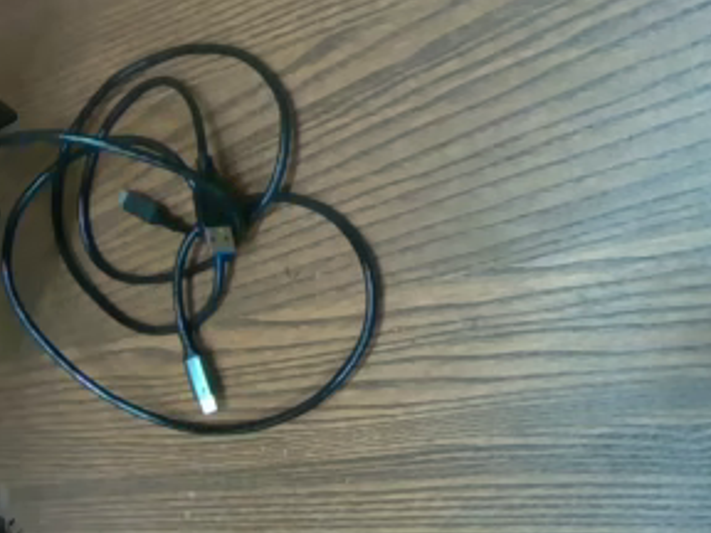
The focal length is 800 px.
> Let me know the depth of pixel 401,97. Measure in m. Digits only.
0.354
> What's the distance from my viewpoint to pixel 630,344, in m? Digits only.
0.311
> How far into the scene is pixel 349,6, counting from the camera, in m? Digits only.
0.364
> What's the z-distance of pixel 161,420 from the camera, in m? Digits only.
0.431
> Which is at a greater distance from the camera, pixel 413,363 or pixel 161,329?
pixel 161,329
